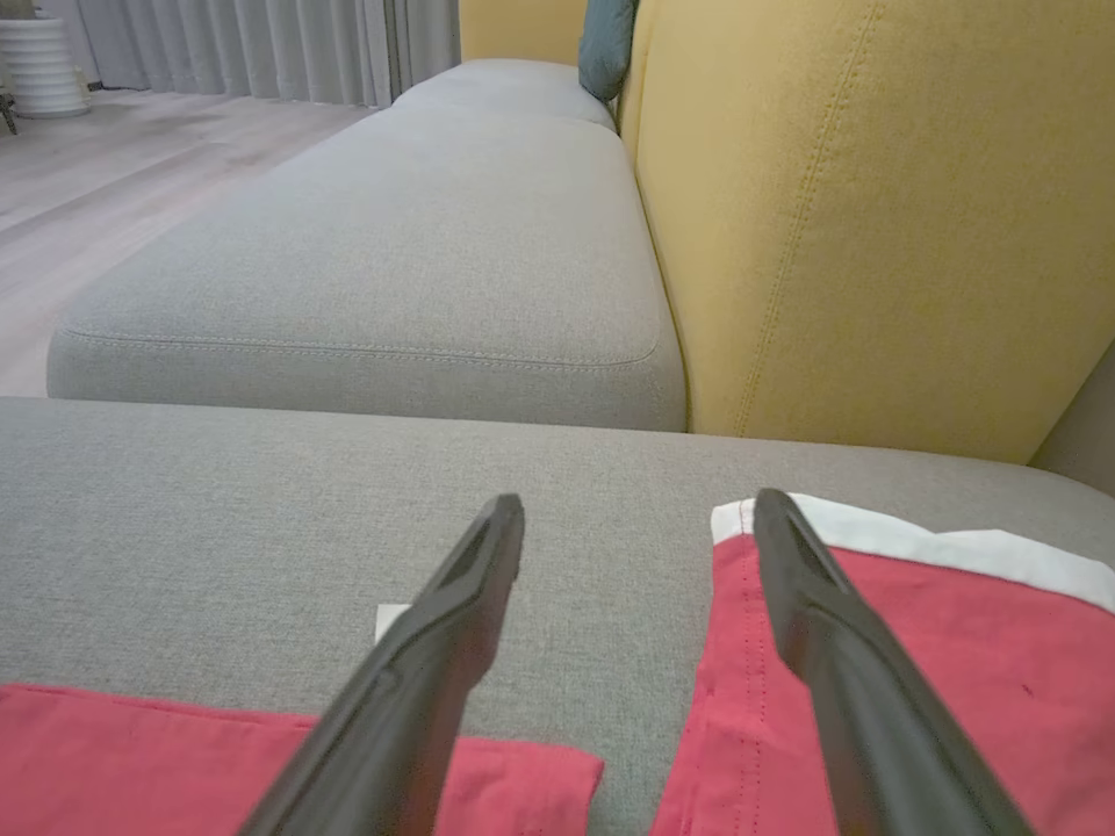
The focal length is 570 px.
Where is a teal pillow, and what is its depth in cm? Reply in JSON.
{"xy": [611, 59], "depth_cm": 141.2}
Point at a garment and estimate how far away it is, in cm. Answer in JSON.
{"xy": [1029, 646], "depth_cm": 17.0}
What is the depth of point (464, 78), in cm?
160.8
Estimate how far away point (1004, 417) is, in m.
0.47
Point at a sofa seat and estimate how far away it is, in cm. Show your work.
Location: (421, 276)
Edge pixels: (148, 246), (659, 273)
Apparent span = sqrt((659 - 148)^2 + (273 - 246)^2) = 512 px
Real span: about 50.9 cm
Distance from the camera = focal length * real span / apparent span = 570 * 50.9 / 512 = 56.7 cm
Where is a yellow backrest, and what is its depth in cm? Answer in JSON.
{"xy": [926, 160], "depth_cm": 34.6}
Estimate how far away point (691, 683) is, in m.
0.21
